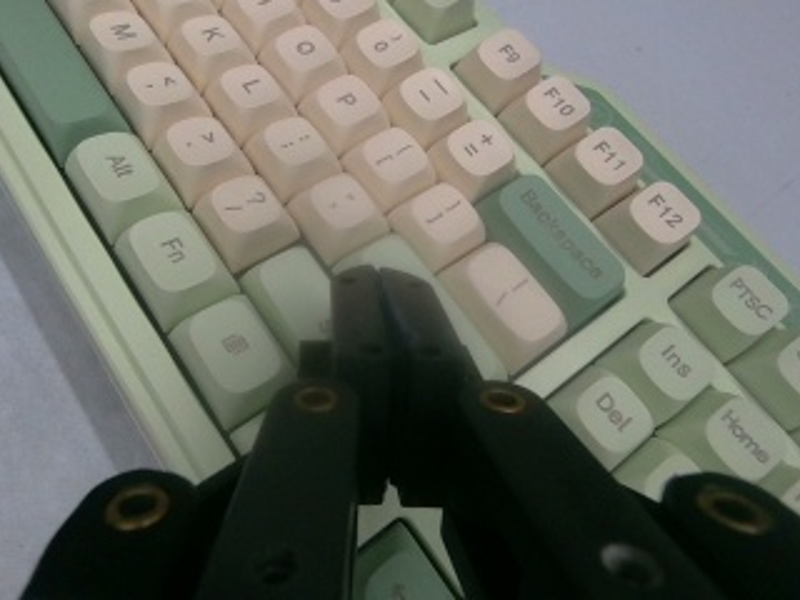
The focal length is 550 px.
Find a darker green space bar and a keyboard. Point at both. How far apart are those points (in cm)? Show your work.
Darker green space bar: pixel (68, 106), depth ≈ 12.0 cm
Keyboard: pixel (246, 146), depth ≈ 12.7 cm
Difference across the image ≈ 3.9 cm
Depth difference = 12.7 − 12.0 = 0.7 cm
Straight-line distance = √(difference across the image² + depth difference²) = √(3.9² + 0.7²) = 4.0 cm
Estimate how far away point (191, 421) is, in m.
0.102
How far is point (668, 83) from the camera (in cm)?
22.0
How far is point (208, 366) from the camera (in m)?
0.100
